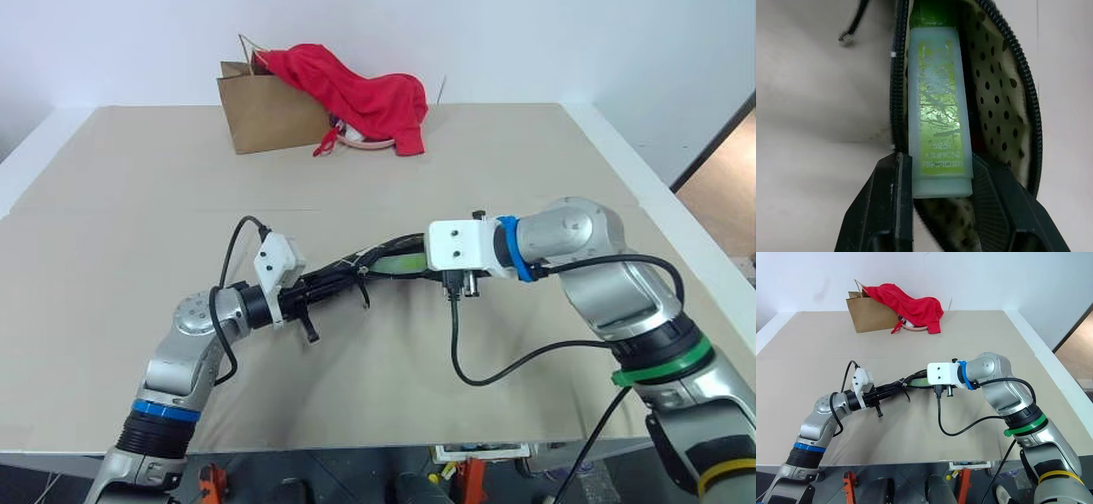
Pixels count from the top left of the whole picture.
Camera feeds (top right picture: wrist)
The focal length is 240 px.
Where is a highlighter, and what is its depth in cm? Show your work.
Pixel: (939, 116)
Endpoints: (907, 95), (965, 91)
Span in pixels = √((965 − 907)² + (95 − 91)²) = 58 px
Real span ≈ 2.3 cm
Distance = focal length × real span / span in pixels = 240 × 2.3 / 58 = 9.5 cm
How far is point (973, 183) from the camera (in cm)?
8.7
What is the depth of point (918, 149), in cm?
8.8
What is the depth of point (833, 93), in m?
0.15
